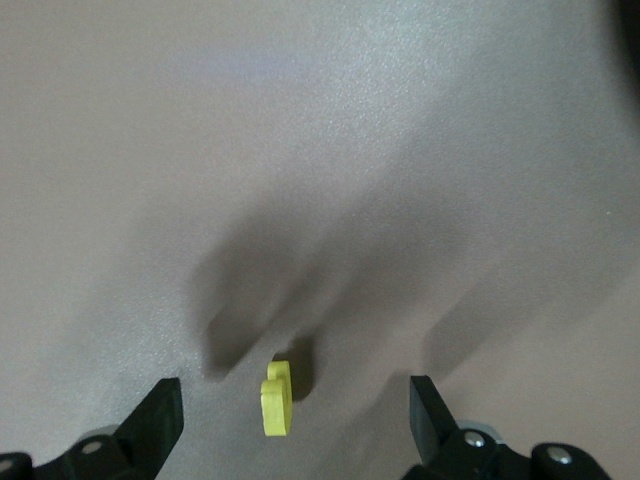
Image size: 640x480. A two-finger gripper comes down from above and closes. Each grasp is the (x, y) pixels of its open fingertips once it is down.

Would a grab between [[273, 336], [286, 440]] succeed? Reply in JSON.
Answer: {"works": true}

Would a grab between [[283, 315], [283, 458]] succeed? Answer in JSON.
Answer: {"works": true}

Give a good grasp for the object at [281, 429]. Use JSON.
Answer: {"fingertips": [[242, 389], [318, 387]]}

